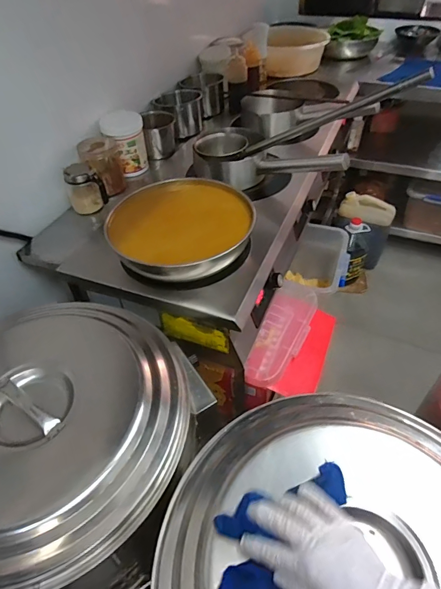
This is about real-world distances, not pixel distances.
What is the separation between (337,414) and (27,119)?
3.032 ft

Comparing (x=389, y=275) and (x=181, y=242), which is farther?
(x=389, y=275)

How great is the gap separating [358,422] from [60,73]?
1079 mm

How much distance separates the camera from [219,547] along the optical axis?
16.20 inches

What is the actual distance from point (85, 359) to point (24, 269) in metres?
0.251

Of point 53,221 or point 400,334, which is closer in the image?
point 53,221

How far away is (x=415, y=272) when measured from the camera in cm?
190.9

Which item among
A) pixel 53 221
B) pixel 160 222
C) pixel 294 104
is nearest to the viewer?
pixel 160 222

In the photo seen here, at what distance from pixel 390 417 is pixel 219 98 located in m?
1.194

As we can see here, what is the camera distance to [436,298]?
1.883 meters

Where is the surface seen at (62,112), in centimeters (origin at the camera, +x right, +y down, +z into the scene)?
(-41.1, -47.5, 100.2)

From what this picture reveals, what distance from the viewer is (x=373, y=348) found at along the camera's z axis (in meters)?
1.611

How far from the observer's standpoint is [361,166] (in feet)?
6.326

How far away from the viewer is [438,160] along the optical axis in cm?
171.9

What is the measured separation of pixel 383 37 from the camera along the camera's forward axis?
1818 millimetres

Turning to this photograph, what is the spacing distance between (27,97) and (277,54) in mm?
1063

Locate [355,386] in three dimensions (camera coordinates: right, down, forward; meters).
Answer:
(0.540, 0.366, 1.538)

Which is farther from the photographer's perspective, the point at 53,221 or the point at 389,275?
the point at 389,275

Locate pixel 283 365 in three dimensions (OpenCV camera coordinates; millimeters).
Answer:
(154, 172, 932)

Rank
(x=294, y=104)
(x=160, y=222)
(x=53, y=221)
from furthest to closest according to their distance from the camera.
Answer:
(x=294, y=104), (x=53, y=221), (x=160, y=222)

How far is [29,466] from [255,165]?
85.7 centimetres

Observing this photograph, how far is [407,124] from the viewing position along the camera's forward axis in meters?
1.921

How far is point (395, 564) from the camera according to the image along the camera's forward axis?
1.300ft
